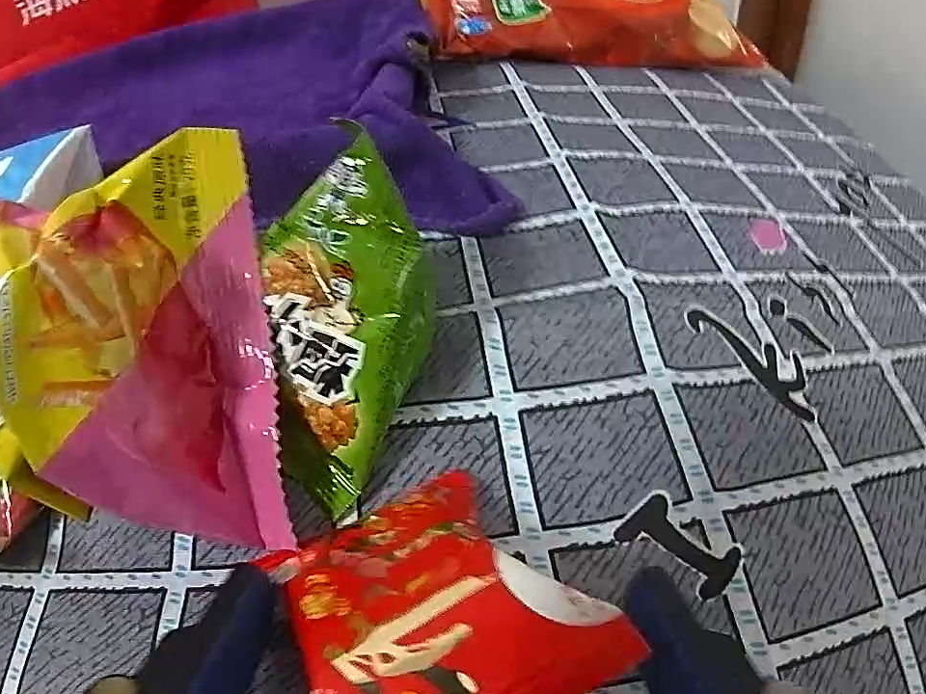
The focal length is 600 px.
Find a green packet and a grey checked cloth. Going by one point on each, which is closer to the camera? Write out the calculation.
Green packet: pixel (340, 313), depth ≈ 13.2 cm
Grey checked cloth: pixel (775, 362), depth ≈ 15.6 cm
Depths: 13.2 < 15.6
Closer: green packet
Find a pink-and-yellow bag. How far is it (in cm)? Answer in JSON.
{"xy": [129, 333], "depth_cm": 10.7}
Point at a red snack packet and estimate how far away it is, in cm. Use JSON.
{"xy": [438, 650], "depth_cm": 8.7}
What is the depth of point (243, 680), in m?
0.091
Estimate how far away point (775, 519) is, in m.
0.127
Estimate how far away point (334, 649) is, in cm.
9.1
